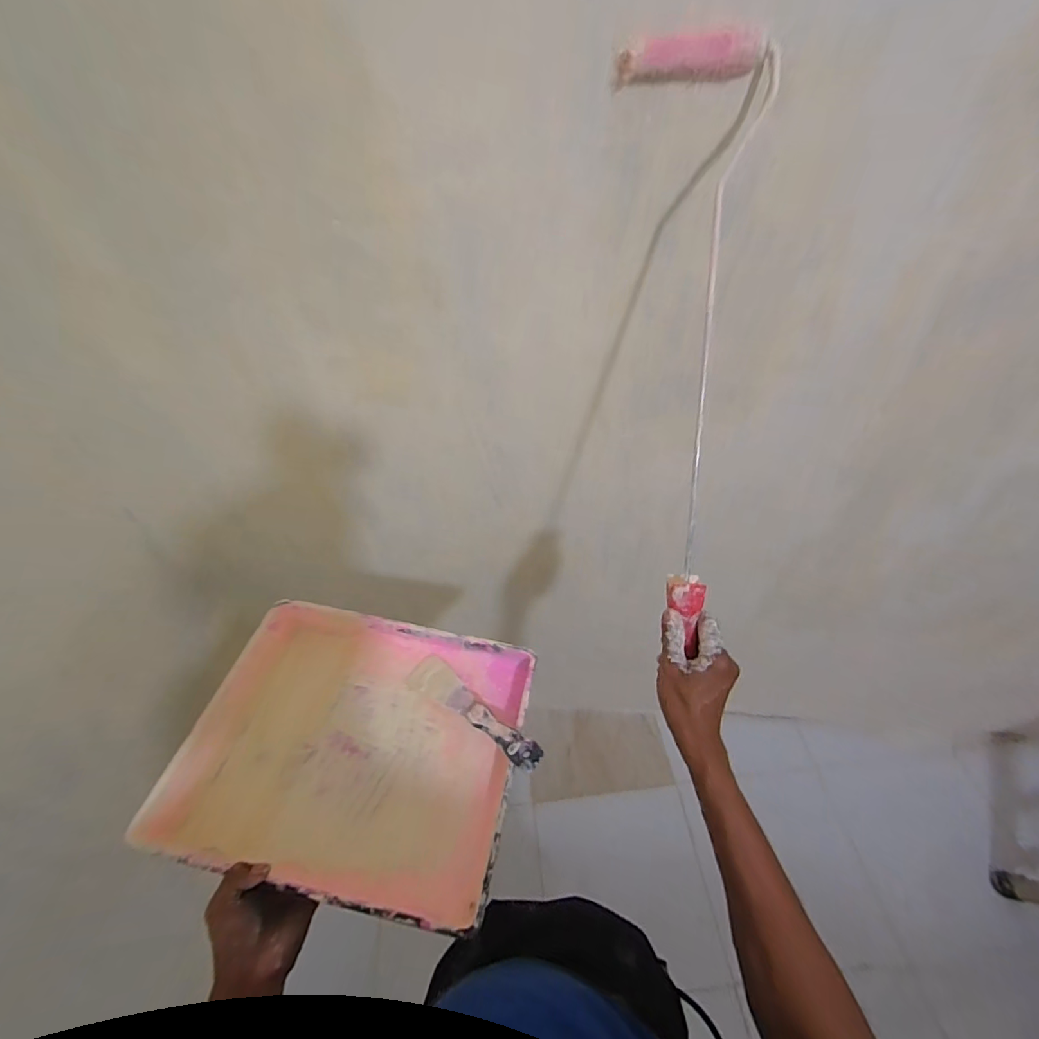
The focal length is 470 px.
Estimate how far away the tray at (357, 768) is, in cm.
53.9
